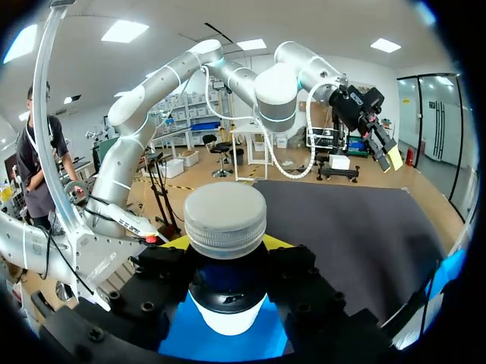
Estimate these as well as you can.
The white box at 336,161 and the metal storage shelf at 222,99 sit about 333 cm from each other.
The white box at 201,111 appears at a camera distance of 426 cm.
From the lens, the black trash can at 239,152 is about 281 cm away.
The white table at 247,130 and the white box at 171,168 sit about 146 cm from each other.
